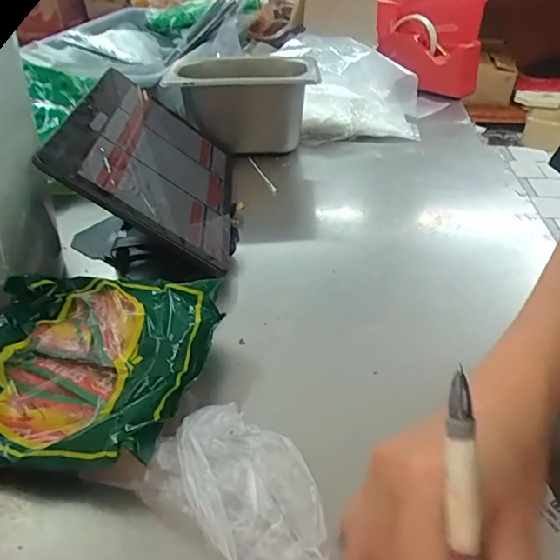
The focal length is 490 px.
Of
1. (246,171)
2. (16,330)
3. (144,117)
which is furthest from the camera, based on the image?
(246,171)

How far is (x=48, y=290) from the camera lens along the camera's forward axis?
0.346m

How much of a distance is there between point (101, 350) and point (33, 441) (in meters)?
0.063

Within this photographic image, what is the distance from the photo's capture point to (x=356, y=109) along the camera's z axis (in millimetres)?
674

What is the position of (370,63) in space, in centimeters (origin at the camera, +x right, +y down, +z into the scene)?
(14.1, -33.4, 76.1)

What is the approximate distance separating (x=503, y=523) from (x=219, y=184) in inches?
15.87

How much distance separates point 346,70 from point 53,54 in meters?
0.405

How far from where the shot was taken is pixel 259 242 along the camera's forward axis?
0.486 meters

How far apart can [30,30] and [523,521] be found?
1.594 metres

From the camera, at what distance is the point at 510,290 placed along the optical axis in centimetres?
69.0

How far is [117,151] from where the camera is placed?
0.411 m

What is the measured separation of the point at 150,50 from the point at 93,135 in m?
0.439

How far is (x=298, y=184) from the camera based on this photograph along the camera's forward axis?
58.0cm

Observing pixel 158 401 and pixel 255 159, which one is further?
pixel 255 159

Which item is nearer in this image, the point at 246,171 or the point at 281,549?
the point at 281,549

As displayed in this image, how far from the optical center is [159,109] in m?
0.547

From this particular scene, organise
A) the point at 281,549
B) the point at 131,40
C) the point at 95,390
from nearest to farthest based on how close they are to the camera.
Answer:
the point at 281,549
the point at 95,390
the point at 131,40

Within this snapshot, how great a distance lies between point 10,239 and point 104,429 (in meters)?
0.152

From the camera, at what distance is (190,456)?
0.782 ft

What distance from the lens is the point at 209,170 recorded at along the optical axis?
522 millimetres

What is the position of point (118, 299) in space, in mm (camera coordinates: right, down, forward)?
(-111, 13, 338)

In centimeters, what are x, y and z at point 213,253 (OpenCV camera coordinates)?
(-5.5, -2.2, 40.6)

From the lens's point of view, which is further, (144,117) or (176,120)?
(176,120)
